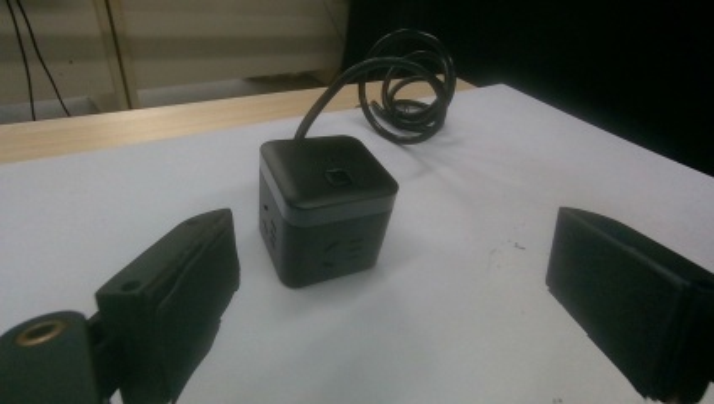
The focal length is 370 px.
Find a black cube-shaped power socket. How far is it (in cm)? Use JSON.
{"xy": [327, 206], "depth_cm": 16.6}
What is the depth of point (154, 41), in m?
1.219
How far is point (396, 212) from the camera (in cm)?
26.1
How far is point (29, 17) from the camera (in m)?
0.996
